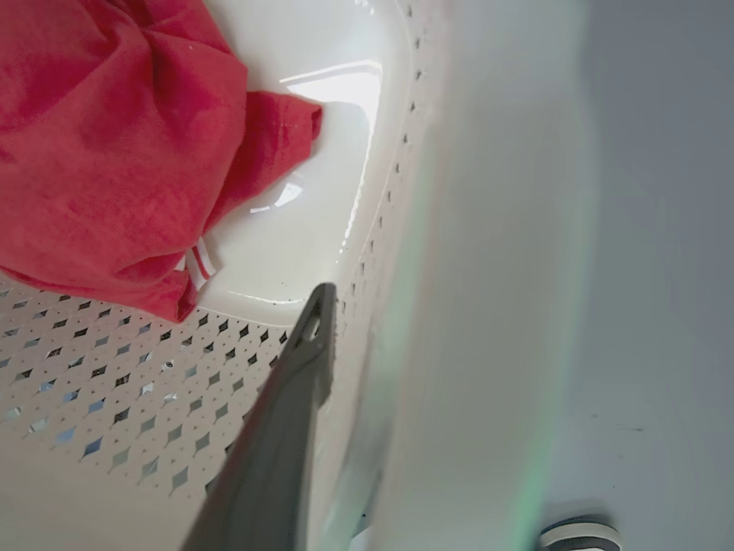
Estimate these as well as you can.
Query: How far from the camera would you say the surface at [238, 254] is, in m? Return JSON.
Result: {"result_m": 0.215}
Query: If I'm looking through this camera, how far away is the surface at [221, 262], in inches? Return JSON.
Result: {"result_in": 8.6}
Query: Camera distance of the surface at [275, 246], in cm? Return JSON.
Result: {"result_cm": 21.1}
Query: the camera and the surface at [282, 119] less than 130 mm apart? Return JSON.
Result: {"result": false}
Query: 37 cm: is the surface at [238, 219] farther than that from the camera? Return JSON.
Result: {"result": false}
